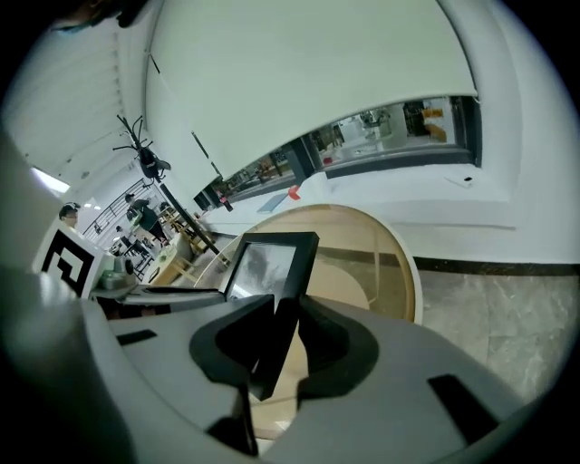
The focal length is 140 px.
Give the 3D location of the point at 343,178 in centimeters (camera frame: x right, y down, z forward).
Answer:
(30.0, -28.8, 69.5)

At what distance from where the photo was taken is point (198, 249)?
1.967m

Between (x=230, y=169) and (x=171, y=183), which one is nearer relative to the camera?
(x=230, y=169)

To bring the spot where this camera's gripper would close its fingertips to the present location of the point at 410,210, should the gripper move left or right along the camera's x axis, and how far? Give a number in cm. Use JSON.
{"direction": "right", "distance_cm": 41.2}

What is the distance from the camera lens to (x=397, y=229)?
0.447 meters

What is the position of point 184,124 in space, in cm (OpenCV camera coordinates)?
(-101.1, -102.8, 93.8)

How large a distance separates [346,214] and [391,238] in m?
0.159

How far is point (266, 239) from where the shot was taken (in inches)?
5.44

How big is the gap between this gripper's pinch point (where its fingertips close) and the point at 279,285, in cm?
1.0

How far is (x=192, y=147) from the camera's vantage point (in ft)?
3.709

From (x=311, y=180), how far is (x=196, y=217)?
2.627m

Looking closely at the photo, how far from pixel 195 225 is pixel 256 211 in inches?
27.65

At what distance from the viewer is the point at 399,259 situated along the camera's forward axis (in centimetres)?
20.0

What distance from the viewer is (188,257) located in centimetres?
196.4

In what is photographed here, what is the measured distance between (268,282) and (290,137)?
2.372ft

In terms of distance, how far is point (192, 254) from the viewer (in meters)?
2.112

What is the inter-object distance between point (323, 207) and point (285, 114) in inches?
20.07

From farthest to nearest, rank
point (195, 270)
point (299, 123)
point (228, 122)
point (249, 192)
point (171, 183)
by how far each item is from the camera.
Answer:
1. point (171, 183)
2. point (195, 270)
3. point (249, 192)
4. point (228, 122)
5. point (299, 123)

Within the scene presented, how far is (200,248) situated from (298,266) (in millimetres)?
2285

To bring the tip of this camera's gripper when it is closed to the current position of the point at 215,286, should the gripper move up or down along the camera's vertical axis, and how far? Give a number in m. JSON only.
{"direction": "down", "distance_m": 0.157}

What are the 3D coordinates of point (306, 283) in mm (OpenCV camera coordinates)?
(15, 43, 109)

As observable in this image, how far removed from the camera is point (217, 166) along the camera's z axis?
1.142 metres

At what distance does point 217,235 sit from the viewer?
88.15 inches

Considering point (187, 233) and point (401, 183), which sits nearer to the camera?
point (401, 183)

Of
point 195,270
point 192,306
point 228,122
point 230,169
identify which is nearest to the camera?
point 192,306

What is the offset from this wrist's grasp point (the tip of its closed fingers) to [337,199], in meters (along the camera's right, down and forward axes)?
(0.214, -0.185, 0.454)
